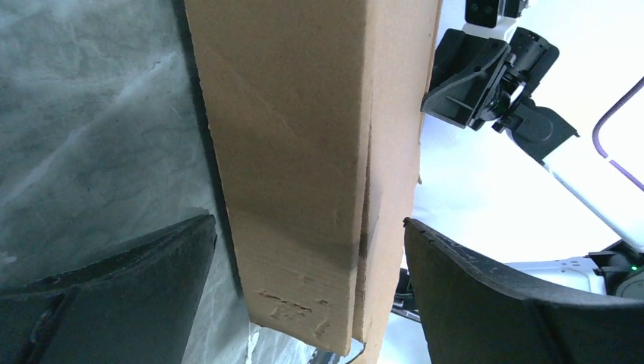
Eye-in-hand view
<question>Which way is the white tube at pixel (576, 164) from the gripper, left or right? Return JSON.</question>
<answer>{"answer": "right"}</answer>
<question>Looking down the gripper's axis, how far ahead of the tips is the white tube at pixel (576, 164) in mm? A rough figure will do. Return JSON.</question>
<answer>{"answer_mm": 206}</answer>
